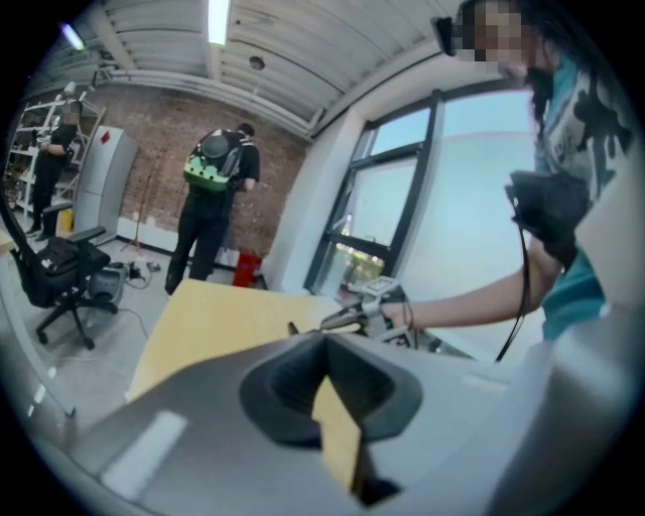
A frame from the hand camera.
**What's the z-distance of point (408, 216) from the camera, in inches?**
The depth is 34.9 inches.

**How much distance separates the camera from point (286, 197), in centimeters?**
Depth: 258.6 centimeters.

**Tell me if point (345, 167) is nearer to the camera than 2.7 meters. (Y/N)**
Y

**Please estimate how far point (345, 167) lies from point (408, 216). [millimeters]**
Roughly 1147 millimeters in a straight line.

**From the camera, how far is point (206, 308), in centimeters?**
About 34.1 centimeters.

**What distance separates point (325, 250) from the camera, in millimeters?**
Looks like 1799 millimeters.

